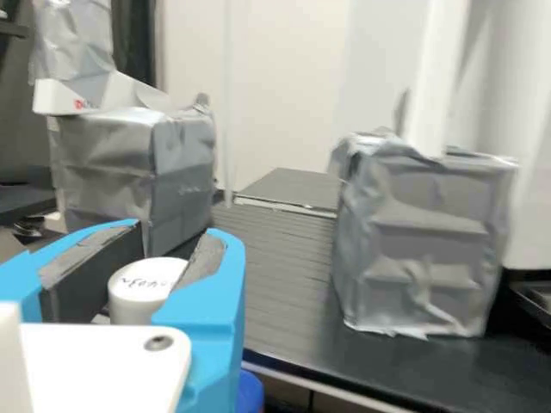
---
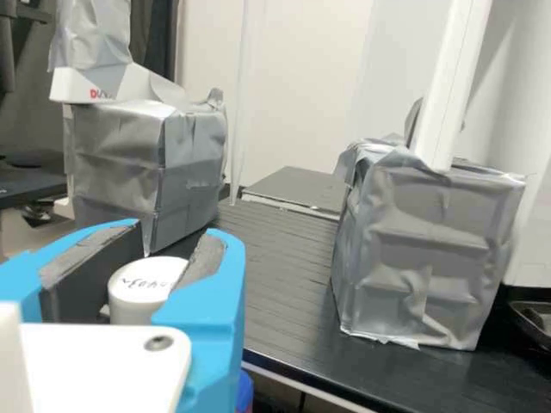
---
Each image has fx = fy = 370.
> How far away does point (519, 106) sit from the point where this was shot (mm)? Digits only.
248
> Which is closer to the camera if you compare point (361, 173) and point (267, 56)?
point (361, 173)
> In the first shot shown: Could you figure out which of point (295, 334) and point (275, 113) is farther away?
point (275, 113)
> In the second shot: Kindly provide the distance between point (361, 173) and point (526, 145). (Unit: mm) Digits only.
103
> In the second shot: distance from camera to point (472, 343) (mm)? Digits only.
241
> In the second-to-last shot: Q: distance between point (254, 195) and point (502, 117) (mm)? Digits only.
328
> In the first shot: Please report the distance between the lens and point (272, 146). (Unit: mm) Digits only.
1115
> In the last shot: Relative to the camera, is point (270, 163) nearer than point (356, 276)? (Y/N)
N.
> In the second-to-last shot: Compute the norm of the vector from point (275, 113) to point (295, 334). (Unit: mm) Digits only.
921
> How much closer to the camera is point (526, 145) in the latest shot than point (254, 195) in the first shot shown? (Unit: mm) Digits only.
281
